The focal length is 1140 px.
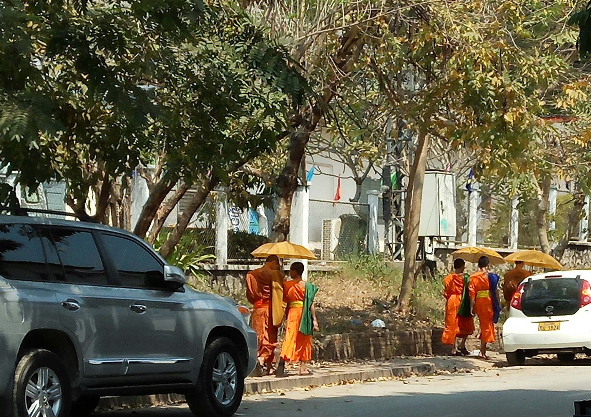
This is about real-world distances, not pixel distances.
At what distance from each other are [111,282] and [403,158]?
17.8 meters

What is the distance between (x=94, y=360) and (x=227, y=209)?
12739mm

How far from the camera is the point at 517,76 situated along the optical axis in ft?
60.0

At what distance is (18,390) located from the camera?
9444 mm

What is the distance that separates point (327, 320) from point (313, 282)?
394cm

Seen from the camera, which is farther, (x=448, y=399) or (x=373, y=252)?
(x=373, y=252)

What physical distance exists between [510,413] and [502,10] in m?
8.59

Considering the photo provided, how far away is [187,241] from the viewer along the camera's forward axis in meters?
22.1

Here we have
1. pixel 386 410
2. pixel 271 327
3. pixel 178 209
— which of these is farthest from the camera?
pixel 178 209

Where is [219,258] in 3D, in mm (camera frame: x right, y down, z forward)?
(-1519, 993, 22702)

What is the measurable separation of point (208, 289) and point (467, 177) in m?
14.8

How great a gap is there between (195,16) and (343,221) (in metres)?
16.3

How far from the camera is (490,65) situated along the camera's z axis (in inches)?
686

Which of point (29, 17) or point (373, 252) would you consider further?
point (373, 252)

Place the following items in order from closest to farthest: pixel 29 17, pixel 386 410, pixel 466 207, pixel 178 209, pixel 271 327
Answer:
pixel 29 17 → pixel 386 410 → pixel 271 327 → pixel 178 209 → pixel 466 207

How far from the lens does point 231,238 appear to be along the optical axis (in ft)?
75.9

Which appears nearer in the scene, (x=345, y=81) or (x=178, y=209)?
(x=345, y=81)

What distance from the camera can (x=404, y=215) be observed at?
2588 centimetres

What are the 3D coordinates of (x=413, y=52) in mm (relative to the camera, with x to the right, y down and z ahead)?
(1917, -2548, 18547)

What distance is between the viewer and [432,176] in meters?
28.1

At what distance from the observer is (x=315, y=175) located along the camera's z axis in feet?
135

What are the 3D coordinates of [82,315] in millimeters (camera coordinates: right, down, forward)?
(-1918, 961, 10256)

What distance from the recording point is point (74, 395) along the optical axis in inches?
405
